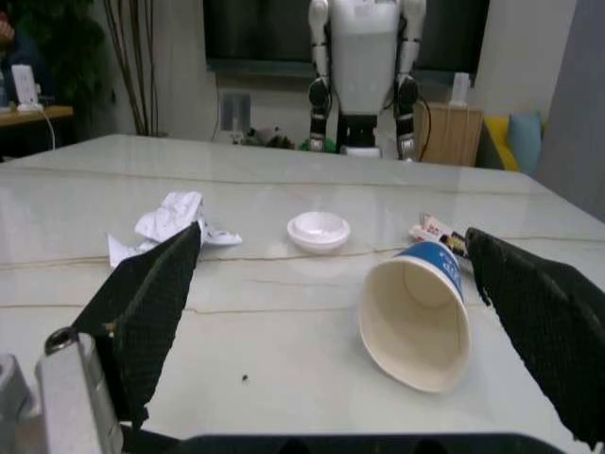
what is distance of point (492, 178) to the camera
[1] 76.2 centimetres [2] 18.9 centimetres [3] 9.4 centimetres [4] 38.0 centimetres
1
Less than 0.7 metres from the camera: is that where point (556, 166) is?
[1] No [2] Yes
1
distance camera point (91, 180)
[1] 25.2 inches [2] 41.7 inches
1
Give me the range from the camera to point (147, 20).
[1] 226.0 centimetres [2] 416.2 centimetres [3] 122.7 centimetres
1
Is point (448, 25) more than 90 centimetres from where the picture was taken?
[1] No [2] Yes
2
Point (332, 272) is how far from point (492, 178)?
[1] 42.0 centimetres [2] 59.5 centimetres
2
